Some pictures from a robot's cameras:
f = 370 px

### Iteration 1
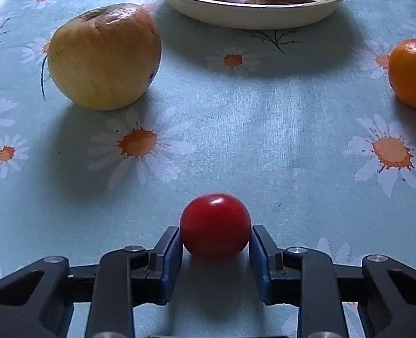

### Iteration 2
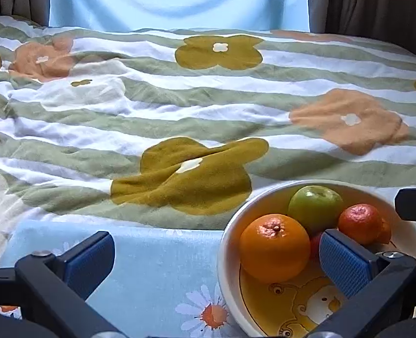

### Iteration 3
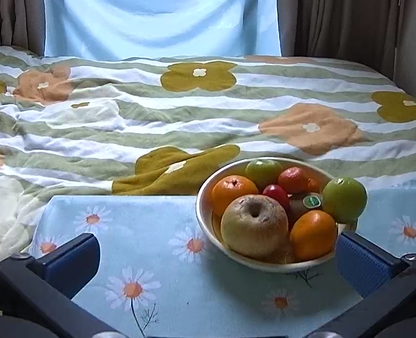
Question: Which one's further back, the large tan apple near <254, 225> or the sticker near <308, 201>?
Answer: The sticker

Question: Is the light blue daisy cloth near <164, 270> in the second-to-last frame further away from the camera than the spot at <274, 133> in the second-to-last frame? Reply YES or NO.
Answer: NO

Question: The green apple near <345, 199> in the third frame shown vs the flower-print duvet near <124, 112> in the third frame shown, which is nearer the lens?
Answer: The green apple

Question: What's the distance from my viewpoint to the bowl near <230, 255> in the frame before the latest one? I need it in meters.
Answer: About 0.304 metres

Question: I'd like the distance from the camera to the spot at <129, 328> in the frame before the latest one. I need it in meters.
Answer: About 0.281 metres

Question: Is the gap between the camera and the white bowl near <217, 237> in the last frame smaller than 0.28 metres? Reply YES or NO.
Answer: NO

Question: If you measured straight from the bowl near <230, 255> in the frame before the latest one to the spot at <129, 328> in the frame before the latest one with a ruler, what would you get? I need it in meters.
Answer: About 0.106 metres

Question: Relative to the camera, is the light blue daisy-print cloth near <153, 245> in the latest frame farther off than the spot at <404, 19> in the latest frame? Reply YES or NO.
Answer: NO

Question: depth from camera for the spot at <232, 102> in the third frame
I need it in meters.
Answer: About 1.126 metres

